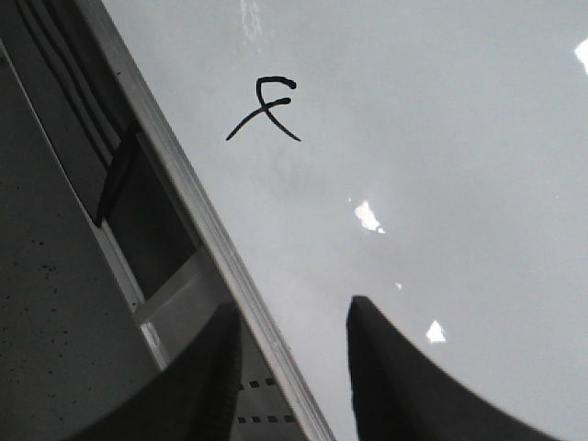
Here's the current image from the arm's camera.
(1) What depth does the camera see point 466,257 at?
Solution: 0.293 metres
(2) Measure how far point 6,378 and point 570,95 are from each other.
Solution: 1.055 metres
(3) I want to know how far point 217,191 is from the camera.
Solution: 0.338 metres
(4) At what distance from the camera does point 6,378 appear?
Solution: 0.903 metres
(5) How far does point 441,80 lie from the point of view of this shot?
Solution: 0.294 metres
